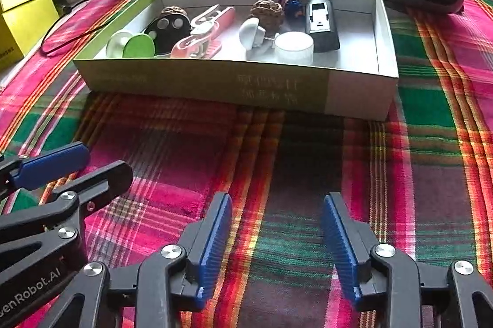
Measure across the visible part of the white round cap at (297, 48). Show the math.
Actual size ≈ 2.6 cm
Edges: (275, 48), (313, 48)
Size in the image = 313 − 275 = 38 px
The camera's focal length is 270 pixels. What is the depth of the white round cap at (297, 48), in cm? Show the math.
Distance from the camera = focal length × actual size ÷ size in the image = 270 × 2.6 ÷ 38 = 18.5 cm
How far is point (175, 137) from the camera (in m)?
0.16
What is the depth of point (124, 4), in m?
0.34
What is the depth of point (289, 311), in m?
0.10
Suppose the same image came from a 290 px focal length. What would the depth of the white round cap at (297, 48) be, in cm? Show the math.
Distance from the camera = focal length × actual size ÷ size in the image = 290 × 2.6 ÷ 38 = 19.8 cm
